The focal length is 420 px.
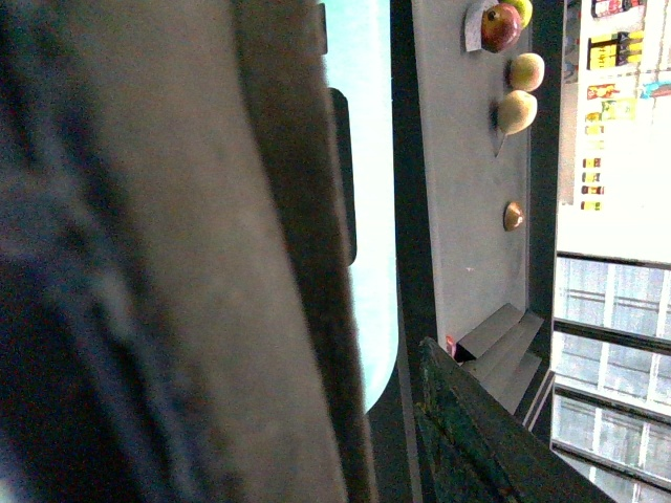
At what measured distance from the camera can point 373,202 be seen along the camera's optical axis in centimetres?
26.6

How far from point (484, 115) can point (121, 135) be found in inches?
35.80

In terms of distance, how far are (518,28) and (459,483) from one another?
2.837 ft

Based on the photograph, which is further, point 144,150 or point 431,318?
point 431,318

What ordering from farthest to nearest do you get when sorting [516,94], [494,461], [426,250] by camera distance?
[516,94] → [426,250] → [494,461]

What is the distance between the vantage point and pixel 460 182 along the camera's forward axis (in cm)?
80.9

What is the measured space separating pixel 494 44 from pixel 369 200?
2.167 ft

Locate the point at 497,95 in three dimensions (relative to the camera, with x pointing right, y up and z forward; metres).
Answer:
(0.354, 0.347, 0.901)

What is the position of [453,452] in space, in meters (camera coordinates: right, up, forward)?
(0.023, -0.038, 0.080)

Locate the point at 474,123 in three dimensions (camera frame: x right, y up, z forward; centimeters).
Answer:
(27.9, 26.4, 82.9)

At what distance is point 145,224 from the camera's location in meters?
0.072

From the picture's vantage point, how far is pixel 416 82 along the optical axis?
529 mm

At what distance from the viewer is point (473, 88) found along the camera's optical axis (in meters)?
0.805

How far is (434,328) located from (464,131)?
15.45 inches

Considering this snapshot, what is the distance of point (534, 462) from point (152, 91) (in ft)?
0.291

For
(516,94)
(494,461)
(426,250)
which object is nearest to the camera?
(494,461)

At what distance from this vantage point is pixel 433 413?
8.8cm

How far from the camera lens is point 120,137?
7.1 cm

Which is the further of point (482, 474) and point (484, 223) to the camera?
point (484, 223)

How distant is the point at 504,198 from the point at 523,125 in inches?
7.98

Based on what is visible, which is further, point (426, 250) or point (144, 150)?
point (426, 250)

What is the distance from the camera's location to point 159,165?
74mm

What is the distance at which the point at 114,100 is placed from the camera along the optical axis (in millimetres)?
70
